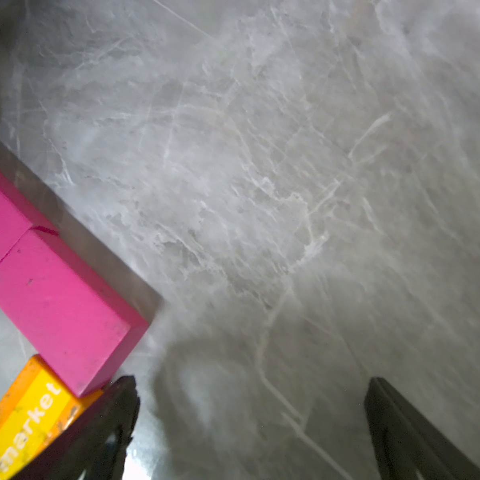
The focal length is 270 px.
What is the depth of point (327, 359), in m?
0.103
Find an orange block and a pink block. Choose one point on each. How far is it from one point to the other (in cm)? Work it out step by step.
Orange block: pixel (39, 407), depth ≈ 9.5 cm
Pink block: pixel (84, 329), depth ≈ 9.9 cm
Gap in the image plane ≈ 2.8 cm
Depth gap = 9.9 - 9.5 = 0.4 cm
Straight-line distance = √(gap in the image plane² + depth gap²) = √(2.8² + 0.4²) = 2.8 cm
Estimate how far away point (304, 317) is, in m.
0.107
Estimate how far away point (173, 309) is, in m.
0.112
